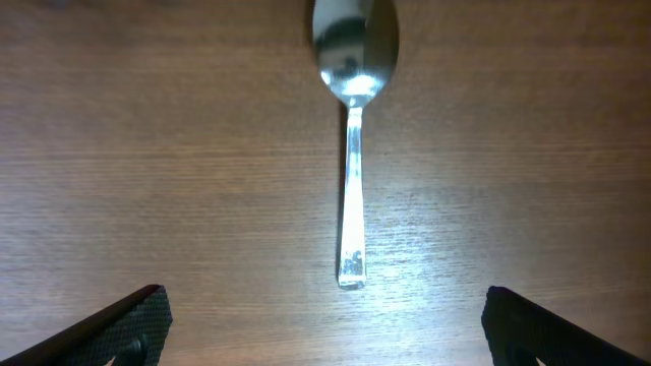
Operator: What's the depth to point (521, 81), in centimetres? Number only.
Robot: 18.0
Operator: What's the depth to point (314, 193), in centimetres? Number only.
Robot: 19.8
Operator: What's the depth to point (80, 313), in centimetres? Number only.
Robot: 22.0
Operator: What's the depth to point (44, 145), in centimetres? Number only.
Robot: 17.7
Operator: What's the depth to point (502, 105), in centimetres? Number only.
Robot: 18.4
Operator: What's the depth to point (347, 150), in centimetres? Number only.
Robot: 18.6
